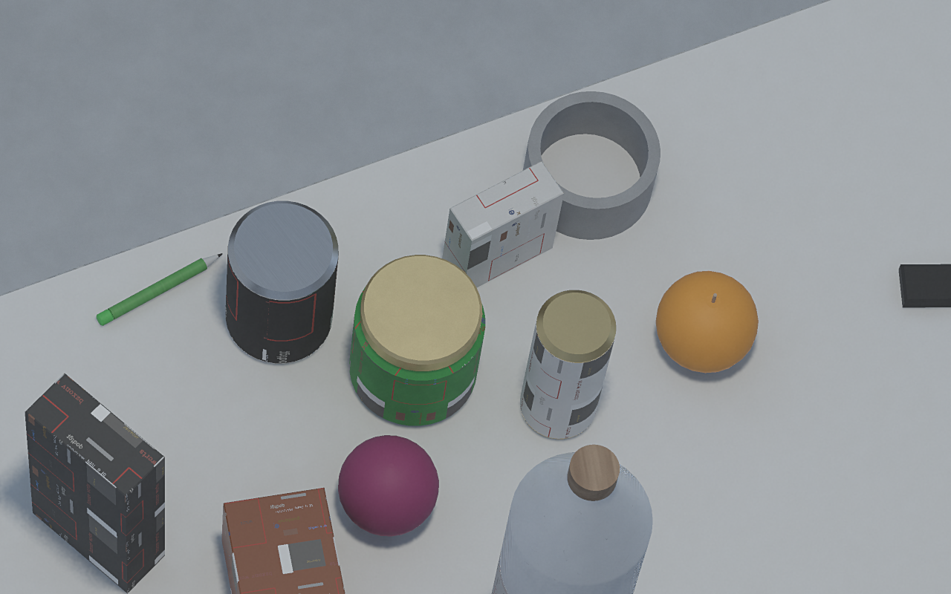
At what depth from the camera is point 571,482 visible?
7.403 ft

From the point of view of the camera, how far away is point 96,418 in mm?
2398

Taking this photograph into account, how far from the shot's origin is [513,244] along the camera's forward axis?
261.5 cm

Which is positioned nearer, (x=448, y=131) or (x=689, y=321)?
(x=689, y=321)

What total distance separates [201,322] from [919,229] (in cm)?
51.4

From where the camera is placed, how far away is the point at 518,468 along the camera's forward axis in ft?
8.49

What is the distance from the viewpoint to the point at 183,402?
8.505 ft

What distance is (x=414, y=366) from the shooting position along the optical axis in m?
2.51

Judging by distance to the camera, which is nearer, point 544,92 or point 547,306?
point 547,306

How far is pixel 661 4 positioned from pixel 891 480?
108.8 cm

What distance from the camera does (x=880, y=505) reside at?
2.60m

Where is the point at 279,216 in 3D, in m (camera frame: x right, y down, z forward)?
(-0.131, -0.054, 2.536)

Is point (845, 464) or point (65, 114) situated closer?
point (845, 464)

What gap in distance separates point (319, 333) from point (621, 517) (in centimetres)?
37.4

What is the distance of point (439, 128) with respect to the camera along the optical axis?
11.594 feet

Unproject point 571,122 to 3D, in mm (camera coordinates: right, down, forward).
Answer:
(68, -124, 2685)

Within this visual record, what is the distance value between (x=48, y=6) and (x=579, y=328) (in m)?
1.20
